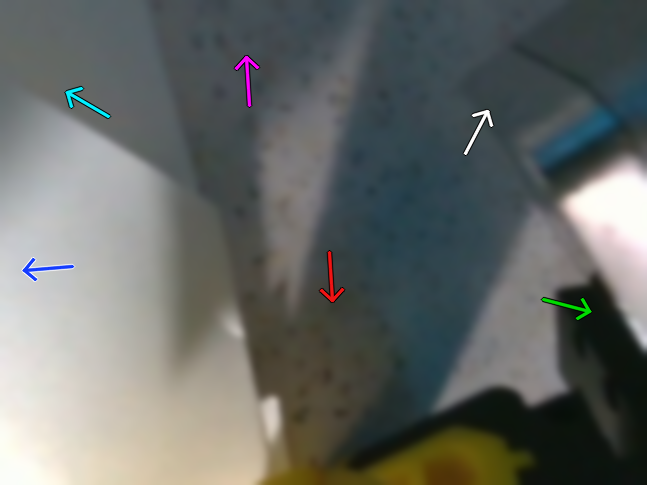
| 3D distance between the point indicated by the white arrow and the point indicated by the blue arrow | 7cm |
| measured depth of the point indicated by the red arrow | 13cm |
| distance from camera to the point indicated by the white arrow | 8cm |
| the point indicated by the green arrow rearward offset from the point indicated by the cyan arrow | 4cm |
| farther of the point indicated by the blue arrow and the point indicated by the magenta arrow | the point indicated by the magenta arrow |
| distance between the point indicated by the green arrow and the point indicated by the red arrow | 5cm |
